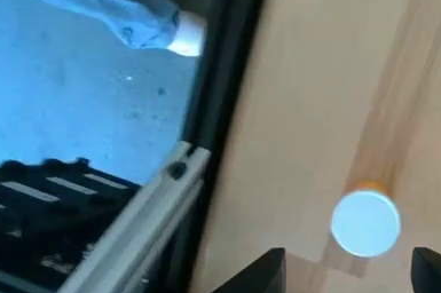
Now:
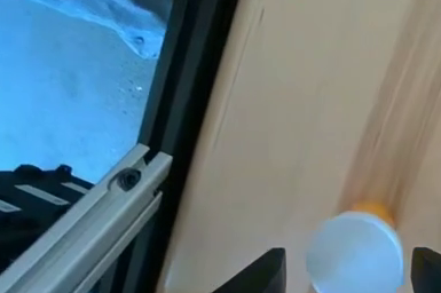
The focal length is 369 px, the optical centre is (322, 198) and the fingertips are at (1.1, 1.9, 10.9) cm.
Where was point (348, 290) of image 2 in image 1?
[363, 243]
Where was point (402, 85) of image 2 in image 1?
[393, 90]
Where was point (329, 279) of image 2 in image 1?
[345, 236]
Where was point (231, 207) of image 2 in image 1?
[258, 190]
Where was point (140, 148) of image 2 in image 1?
[183, 144]
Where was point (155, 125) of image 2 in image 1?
[195, 123]
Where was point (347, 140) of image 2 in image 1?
[351, 134]
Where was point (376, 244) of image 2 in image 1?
[380, 211]
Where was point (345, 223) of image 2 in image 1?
[359, 198]
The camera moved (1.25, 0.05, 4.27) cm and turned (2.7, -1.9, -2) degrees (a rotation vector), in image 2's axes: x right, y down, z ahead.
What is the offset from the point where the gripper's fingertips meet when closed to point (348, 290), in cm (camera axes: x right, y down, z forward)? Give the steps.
Same point in image 1: (363, 243)
Lens distortion: small
Corrected for the turn = (363, 243) rotated by (-2.7, 1.9, 2) degrees = (374, 263)
Disparity in y = 263 - 290 = -27 px
Pixels from centre = 263 - 198 = 65 px
Depth = (focal length * move down - pixels from centre * move ahead) / disparity = (369 * 0.05 - 65 * 4.27) / (-27) = (18.45 - 277.55) / (-27) = -259.1 / (-27) = 9.6 cm
Right of the camera = (x - centre x) * depth / focal length = (348 - 322) * 9.6 / 369 = 0.7 cm
Down from the camera = (y - centre y) * depth / focal length = (290 - 198) * 9.6 / 369 = 2.4 cm
Offset = (right, down, depth) - fingertips = (0.7, 2.4, 9.6) - (1.1, 1.9, 10.9) = (-0.4, 0.5, -1.3) cm
Between the fingers? yes
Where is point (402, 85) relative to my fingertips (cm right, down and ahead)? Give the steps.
Same point in image 1: (393, 90)
Lens distortion: small
Corrected for the turn = (393, 90) rotated by (-2.7, 1.9, 2) degrees = (408, 111)
Disparity in y = 111 - 85 = 26 px
Pixels from centre = 111 - 198 = -87 px
Depth = (focal length * move down - pixels from centre * move ahead) / disparity = (369 * 0.05 - (-87) * 4.27) / 26 = (18.45 - (-371.49)) / 26 = 389.94 / 26 = 15.0 cm
Right of the camera = (x - centre x) * depth / focal length = (402 - 322) * 15.0 / 369 = 3.3 cm
Down from the camera = (y - centre y) * depth / focal length = (85 - 198) * 15.0 / 369 = -4.6 cm
Offset = (right, down, depth) - fingertips = (3.3, -4.6, 15.0) - (1.1, 1.9, 10.9) = (2.2, -6.5, 4.1) cm
Between the fingers? no
